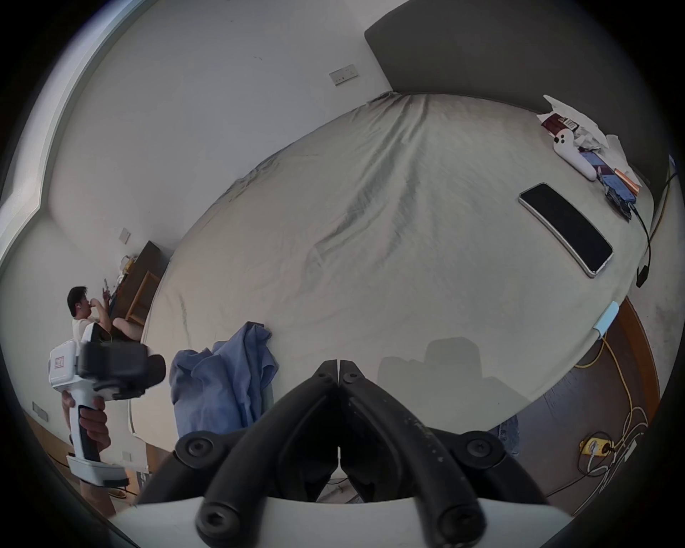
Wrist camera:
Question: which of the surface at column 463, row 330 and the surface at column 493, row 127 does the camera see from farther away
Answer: the surface at column 493, row 127

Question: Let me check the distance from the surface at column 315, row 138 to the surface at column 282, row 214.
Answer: about 0.671 metres

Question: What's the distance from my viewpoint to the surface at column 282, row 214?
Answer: about 0.492 metres

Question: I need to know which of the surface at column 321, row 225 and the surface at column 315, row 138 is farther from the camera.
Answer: the surface at column 315, row 138

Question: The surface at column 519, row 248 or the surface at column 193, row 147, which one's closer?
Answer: the surface at column 519, row 248

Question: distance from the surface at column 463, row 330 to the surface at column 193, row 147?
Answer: about 1.626 metres

